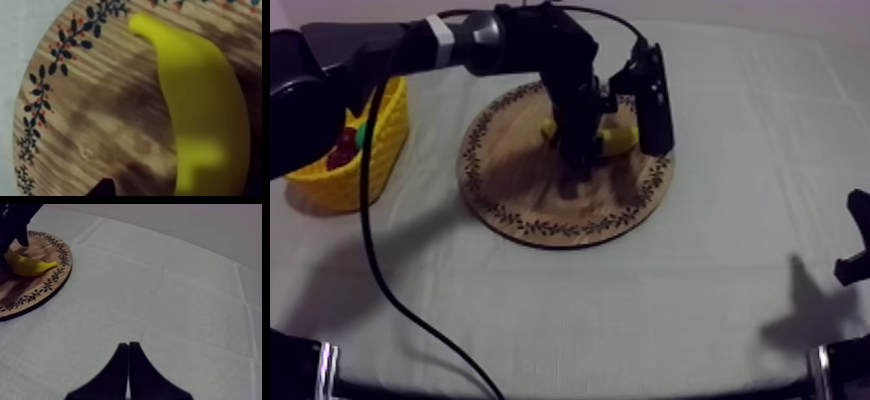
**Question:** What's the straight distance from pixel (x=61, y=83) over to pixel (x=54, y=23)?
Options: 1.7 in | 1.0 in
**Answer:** 1.7 in

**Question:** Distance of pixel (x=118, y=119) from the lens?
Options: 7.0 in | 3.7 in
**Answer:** 7.0 in

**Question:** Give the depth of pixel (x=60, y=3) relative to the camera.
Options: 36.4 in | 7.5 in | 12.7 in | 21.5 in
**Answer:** 7.5 in

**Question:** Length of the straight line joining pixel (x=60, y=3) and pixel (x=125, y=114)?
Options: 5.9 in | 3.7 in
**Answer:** 3.7 in

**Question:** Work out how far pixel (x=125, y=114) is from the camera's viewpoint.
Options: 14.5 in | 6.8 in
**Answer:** 6.8 in

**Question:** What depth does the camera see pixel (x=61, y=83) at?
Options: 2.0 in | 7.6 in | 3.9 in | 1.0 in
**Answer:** 7.6 in

